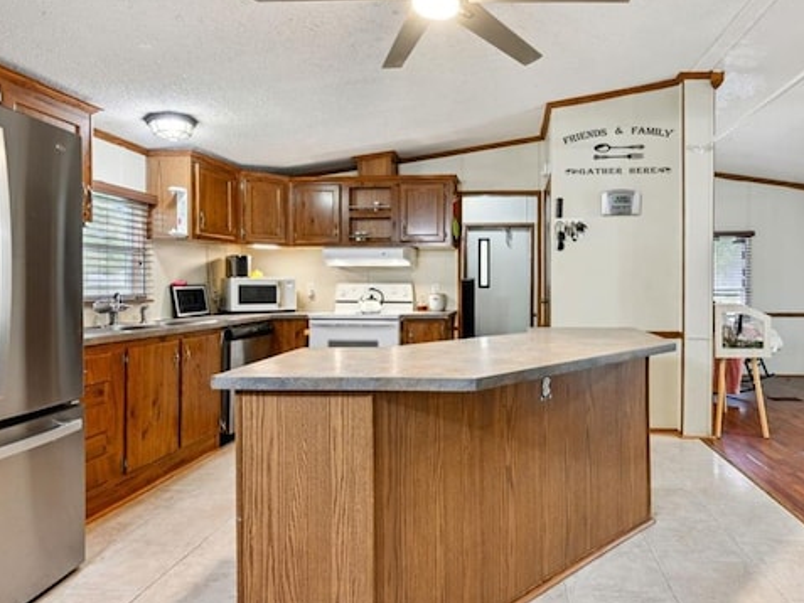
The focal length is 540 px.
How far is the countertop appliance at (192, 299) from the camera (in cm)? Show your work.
Edge pixels: (170, 301), (208, 301)
Real span: about 31.3 cm
Apparent span = 208 - 170 = 38 px
Distance from the camera = focal length * real span / apparent span = 540 * 31.3 / 38 = 444.8 cm
